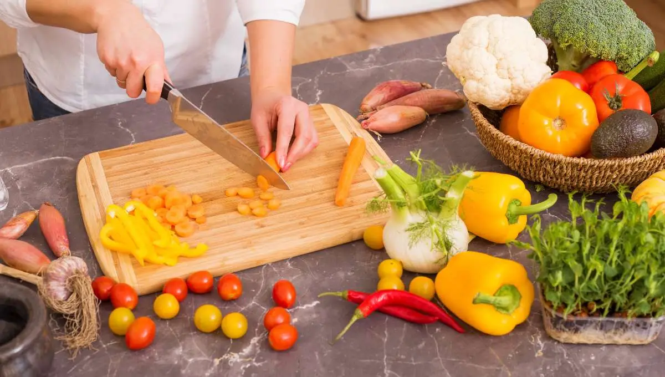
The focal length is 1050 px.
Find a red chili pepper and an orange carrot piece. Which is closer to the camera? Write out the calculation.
Red chili pepper: at (399, 301), depth ≈ 112.2 cm
Orange carrot piece: at (349, 169), depth ≈ 129.8 cm
Depths: 112.2 < 129.8
Answer: red chili pepper
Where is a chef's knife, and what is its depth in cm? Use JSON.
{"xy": [217, 137], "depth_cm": 125.6}
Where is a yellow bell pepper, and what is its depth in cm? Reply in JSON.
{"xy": [486, 291], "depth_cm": 108.5}
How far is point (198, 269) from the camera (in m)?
1.185
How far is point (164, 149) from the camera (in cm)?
136.6
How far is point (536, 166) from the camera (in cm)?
124.9
